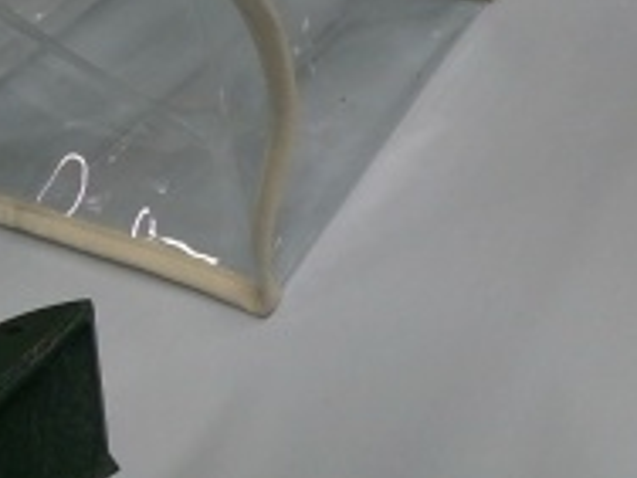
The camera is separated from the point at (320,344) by 24.8 centimetres.
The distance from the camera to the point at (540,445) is 21.6 centimetres.
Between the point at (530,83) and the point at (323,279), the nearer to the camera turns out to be the point at (323,279).
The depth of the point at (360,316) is 25.5 centimetres.
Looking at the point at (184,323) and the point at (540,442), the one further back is the point at (184,323).
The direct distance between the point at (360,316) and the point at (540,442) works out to 7.4 centimetres.
